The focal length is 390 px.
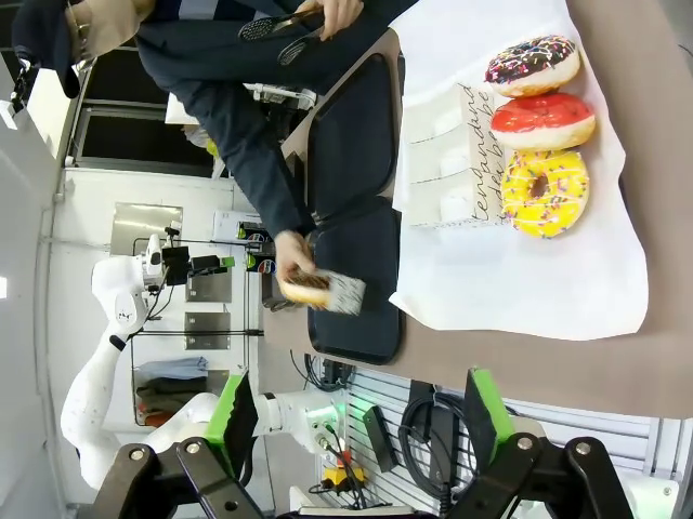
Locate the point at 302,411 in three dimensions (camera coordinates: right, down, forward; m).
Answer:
(-0.120, 0.388, 1.002)

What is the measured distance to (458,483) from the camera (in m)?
0.622

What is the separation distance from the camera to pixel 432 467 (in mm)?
679

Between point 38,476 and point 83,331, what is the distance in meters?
1.872

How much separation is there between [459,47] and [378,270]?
1.187 feet

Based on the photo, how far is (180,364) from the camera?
4236 mm

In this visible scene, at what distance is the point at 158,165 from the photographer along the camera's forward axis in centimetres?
441.6

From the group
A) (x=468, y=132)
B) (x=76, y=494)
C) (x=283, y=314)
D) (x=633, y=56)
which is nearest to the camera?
(x=633, y=56)

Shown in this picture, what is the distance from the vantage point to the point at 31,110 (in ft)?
10.750

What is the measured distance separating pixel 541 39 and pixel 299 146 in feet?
2.484

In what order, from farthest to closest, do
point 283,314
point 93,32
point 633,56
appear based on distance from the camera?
point 283,314 → point 93,32 → point 633,56

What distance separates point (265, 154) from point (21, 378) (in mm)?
4115

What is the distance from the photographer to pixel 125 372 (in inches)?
159.50

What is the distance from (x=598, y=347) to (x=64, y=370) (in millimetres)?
5176

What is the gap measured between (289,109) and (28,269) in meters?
3.277

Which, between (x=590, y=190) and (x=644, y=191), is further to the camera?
(x=590, y=190)

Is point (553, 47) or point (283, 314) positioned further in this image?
point (283, 314)

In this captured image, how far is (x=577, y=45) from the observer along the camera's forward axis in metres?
0.282

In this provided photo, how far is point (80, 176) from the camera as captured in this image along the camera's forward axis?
156.93 inches

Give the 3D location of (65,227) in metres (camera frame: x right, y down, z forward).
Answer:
(-3.437, -0.485, 3.894)

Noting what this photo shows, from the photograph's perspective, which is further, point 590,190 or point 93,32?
point 93,32

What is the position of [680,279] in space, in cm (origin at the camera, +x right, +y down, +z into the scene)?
(26.4, 1.0, 22.9)

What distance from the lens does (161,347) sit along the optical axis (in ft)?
14.313
